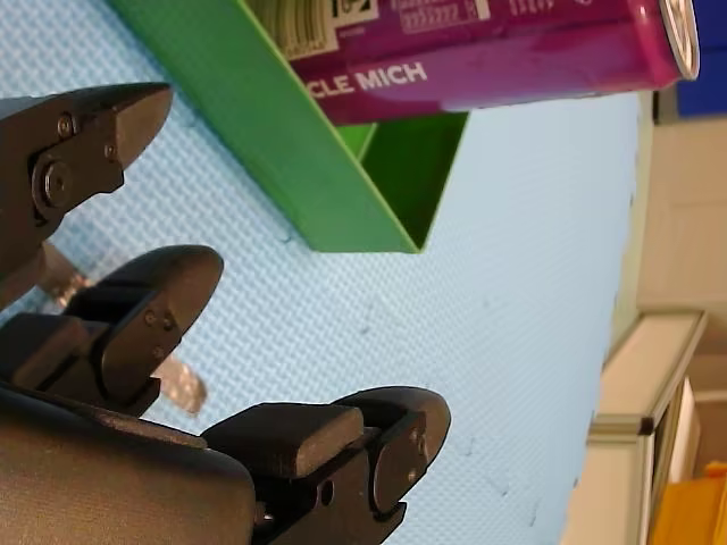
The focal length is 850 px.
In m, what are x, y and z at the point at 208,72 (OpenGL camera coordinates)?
(-0.034, 0.044, -0.214)

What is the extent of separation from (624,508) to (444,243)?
0.861 m

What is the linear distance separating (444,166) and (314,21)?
0.262 ft

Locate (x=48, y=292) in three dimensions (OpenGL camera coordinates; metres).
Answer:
(-0.070, -0.013, -0.190)

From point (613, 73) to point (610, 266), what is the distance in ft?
1.166

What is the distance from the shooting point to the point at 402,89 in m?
0.204

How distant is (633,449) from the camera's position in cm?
102.7

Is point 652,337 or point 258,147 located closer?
point 258,147

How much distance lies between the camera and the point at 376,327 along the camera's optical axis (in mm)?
295

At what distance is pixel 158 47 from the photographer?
213 millimetres

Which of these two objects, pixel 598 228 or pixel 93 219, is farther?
pixel 598 228

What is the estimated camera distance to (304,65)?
211mm

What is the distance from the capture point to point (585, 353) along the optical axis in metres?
0.468

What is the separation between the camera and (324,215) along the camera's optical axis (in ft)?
0.813

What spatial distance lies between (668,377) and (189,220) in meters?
1.031

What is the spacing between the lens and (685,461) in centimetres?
112.5

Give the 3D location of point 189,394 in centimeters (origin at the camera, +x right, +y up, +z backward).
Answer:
(-4.0, -4.3, -22.2)

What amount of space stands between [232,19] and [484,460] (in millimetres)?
247

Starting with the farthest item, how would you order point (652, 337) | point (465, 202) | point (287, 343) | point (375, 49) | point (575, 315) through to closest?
point (652, 337) → point (575, 315) → point (465, 202) → point (287, 343) → point (375, 49)

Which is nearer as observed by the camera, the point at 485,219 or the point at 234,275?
the point at 234,275

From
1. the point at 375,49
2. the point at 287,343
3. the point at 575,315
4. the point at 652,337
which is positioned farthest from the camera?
the point at 652,337

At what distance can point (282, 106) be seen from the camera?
212mm

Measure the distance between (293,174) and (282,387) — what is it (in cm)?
6.7
